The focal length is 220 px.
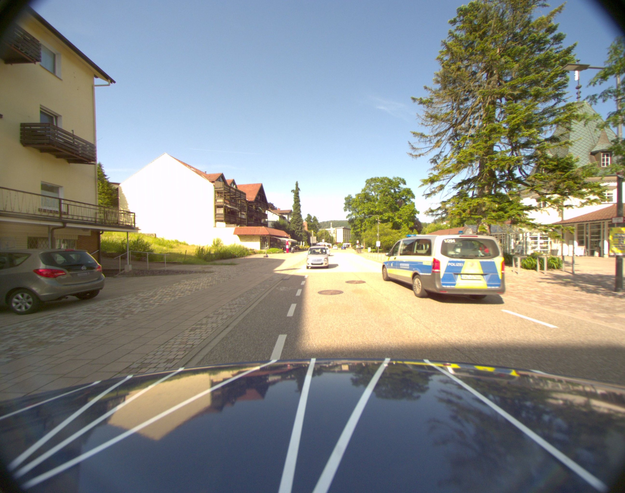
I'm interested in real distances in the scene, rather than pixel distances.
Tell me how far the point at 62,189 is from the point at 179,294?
33.6 ft

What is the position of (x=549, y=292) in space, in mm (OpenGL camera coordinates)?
(8276, -1513, -7711)

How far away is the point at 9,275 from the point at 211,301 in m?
4.43

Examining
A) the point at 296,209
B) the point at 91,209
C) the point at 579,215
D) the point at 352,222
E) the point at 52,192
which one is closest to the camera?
the point at 91,209

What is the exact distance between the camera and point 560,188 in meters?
11.6

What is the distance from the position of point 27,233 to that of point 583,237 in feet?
134

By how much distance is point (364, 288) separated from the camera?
8.65 metres

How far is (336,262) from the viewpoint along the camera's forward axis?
70.3ft

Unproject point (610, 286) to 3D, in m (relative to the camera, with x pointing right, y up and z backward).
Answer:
(11.21, -1.41, -8.29)

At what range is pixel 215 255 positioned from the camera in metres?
25.0

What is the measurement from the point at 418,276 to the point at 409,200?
56.2 m

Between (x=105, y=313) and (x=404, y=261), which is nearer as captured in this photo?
(x=105, y=313)

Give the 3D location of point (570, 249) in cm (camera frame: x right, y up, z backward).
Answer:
(2590, -12, -2215)

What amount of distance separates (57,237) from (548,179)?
26028 millimetres

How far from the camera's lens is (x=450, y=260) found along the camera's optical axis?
498cm

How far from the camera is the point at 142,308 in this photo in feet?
20.3

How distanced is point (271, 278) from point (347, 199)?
65180mm

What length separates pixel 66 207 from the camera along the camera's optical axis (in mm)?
11685

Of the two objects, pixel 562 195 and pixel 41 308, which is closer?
pixel 41 308

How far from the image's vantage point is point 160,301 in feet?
22.9

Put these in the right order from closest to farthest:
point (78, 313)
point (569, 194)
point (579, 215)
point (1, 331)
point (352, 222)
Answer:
point (1, 331) < point (78, 313) < point (569, 194) < point (579, 215) < point (352, 222)

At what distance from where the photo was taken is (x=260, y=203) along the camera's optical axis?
55872 millimetres

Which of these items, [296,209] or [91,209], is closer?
[91,209]
